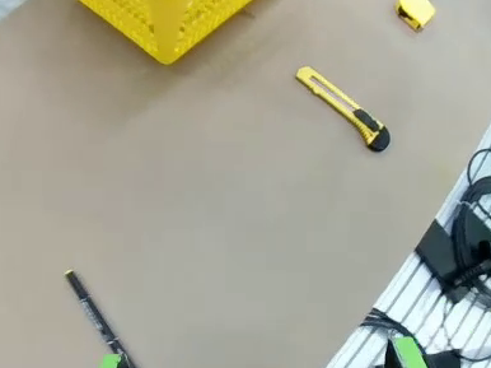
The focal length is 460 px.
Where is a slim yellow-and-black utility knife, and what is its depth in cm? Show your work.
Pixel: (373, 131)
Opposite edges: (305, 68), (386, 146)
Span in the image = sqrt((386 - 305)^2 + (146 - 68)^2) = 112 px
Real span ≈ 14.2 cm
Distance from the camera = focal length * real span / span in the image = 460 * 14.2 / 112 = 58.3 cm
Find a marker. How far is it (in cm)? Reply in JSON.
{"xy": [85, 299], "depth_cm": 45.0}
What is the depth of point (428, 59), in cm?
60.3
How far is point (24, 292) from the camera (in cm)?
45.0
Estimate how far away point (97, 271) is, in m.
0.466
